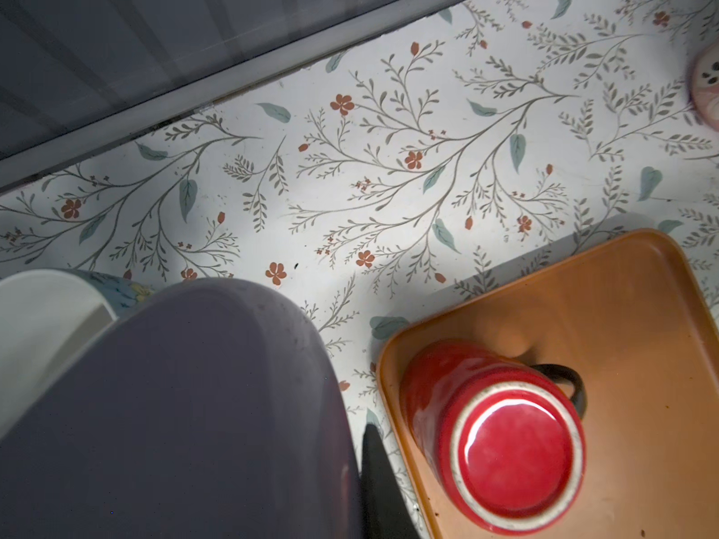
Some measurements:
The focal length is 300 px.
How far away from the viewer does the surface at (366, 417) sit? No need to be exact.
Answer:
24 centimeters or so.
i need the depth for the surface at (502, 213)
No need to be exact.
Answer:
Around 26 centimeters.
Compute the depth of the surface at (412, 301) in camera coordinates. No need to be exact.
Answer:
Estimated at 25 centimeters.
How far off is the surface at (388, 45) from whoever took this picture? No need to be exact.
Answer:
27 centimeters.
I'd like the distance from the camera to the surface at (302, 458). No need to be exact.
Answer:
I'd say 5 centimeters.
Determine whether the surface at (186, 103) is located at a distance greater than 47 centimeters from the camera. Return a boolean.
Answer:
False
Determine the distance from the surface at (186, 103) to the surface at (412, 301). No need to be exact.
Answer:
Approximately 26 centimeters.
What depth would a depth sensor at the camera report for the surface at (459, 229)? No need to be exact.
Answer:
Looks like 26 centimeters.
